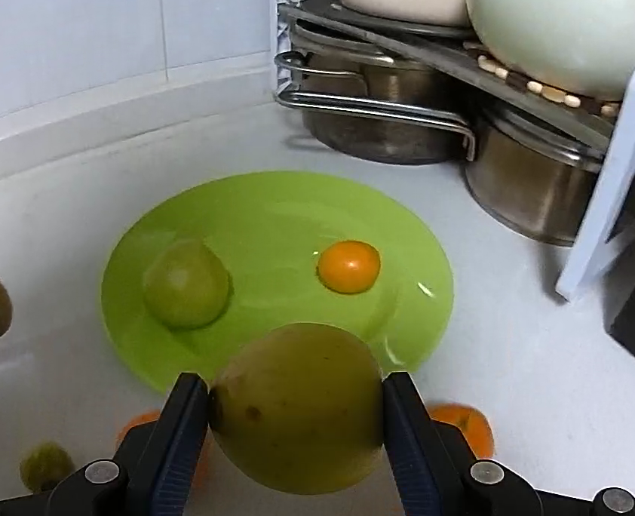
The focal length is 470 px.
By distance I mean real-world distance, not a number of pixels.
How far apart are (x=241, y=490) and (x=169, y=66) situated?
0.436 meters

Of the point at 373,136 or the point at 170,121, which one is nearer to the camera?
the point at 373,136

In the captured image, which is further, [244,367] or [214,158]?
[214,158]

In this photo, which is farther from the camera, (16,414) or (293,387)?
(16,414)

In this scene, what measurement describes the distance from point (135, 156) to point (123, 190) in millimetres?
66

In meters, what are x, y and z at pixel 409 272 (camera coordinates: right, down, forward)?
(0.059, 0.009, 0.295)

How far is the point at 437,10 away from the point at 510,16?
0.372 ft

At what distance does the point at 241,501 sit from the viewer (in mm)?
192

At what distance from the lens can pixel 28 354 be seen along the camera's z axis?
0.244m

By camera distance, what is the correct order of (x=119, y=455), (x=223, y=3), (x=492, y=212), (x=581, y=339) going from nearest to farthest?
(x=119, y=455) → (x=581, y=339) → (x=492, y=212) → (x=223, y=3)

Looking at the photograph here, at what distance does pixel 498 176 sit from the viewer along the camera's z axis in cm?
34.7

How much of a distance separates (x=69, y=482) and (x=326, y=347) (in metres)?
0.069

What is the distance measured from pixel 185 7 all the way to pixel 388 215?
31.8 cm

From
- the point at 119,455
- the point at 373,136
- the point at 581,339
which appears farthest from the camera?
the point at 373,136

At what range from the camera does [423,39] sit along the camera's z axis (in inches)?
13.12

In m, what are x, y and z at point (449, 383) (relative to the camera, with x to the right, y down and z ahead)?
(0.075, 0.070, 0.247)

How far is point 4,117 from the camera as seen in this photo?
15.18 inches

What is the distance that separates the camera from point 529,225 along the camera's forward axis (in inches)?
13.60

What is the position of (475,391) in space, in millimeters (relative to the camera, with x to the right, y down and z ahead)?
(89, 75, 243)

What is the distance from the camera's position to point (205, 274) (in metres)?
0.246

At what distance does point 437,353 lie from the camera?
26.3cm

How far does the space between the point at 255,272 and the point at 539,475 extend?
21.3 centimetres

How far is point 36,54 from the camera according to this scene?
1.219ft
